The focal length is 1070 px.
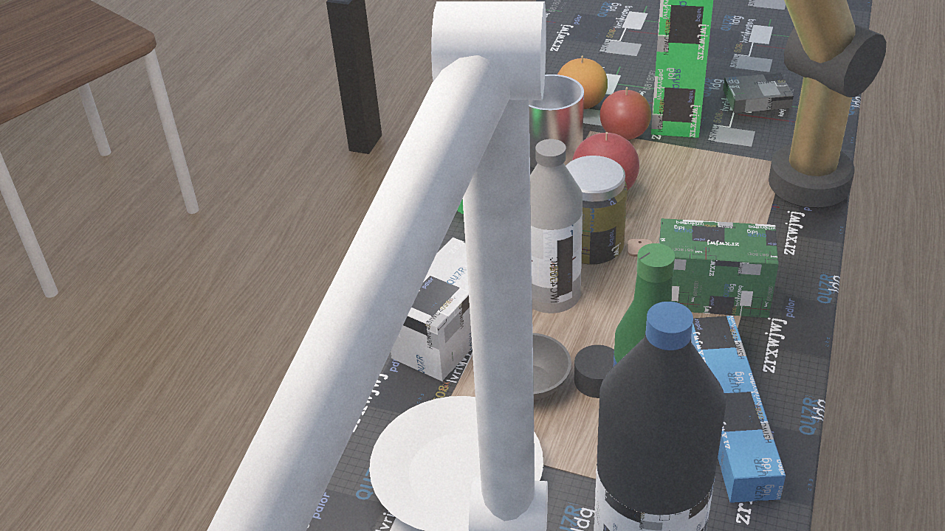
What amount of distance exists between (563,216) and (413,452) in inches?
10.91

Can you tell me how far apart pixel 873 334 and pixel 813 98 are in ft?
3.464

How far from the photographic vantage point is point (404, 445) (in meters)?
1.014

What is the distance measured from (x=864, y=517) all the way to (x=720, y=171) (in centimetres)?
79.3

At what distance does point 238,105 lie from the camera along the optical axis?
113.55 inches

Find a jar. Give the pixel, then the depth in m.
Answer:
(601, 207), 1.152 m

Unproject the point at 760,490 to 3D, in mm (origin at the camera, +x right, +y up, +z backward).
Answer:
(256, -200, -946)

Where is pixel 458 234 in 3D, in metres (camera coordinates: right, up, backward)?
(-0.016, 0.036, -1.267)

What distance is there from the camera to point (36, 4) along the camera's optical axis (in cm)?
237.9

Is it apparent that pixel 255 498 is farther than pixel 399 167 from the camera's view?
No

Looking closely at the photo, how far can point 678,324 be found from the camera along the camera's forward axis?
69.5 centimetres

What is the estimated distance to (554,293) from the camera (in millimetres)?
1136

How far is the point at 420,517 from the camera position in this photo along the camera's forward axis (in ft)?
3.104

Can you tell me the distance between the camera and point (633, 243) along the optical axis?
4.041 ft

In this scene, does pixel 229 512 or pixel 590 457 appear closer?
pixel 229 512

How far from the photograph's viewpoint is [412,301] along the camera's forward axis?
1.710 ft

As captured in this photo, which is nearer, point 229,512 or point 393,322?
point 229,512

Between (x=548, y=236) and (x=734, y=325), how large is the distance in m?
0.208
